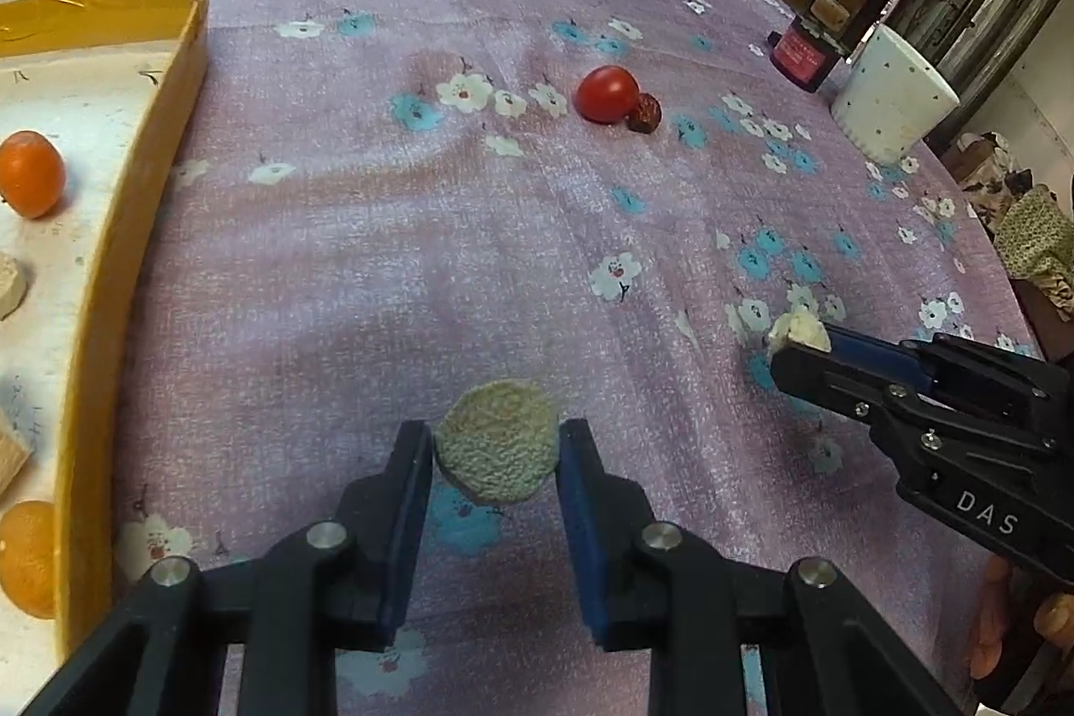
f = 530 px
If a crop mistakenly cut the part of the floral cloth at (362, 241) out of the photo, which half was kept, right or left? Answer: Right
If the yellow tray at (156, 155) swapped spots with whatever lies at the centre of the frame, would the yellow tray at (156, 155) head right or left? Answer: Right
